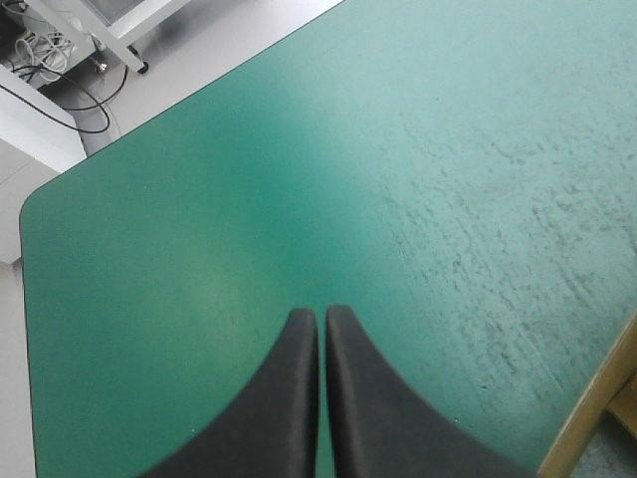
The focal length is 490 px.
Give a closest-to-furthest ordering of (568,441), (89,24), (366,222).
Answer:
(568,441) < (366,222) < (89,24)

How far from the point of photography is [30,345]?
1.698ft

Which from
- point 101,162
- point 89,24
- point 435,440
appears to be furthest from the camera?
point 89,24

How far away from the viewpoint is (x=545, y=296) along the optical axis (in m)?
0.36

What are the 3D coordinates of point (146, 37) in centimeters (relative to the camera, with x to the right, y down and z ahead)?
(-61.7, -65.2, 182.4)

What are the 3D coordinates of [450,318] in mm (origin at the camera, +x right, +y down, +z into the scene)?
(103, 79, 377)

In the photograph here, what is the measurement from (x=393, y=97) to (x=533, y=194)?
6.34 inches

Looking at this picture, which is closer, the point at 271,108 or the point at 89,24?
the point at 271,108

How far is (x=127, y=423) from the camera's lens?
0.44 metres

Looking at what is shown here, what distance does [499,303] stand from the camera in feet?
1.21

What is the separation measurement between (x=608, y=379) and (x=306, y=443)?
0.32 m

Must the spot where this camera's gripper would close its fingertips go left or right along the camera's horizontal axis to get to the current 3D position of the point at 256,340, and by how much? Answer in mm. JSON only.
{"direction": "left", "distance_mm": 52}

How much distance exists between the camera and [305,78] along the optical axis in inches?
20.62

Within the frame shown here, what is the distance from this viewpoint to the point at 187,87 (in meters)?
1.64

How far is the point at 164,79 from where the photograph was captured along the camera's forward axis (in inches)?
66.94

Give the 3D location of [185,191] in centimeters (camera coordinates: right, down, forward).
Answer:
(-13.7, -2.4, 52.4)

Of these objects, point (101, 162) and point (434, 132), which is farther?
point (101, 162)

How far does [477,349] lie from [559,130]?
0.623 ft

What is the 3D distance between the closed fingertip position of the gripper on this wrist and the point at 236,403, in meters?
0.04

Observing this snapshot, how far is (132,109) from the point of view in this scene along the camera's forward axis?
5.573 ft

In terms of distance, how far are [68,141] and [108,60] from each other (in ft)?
1.46

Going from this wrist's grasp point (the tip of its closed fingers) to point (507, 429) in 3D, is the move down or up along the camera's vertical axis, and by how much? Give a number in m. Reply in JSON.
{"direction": "down", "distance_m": 0.114}

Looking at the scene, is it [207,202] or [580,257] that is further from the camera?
[207,202]

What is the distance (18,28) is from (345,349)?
2029 millimetres

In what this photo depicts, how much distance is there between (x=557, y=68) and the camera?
42.7cm

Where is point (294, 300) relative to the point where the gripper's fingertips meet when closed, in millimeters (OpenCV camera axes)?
(-20, 44, 310)

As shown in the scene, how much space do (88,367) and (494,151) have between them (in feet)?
1.40
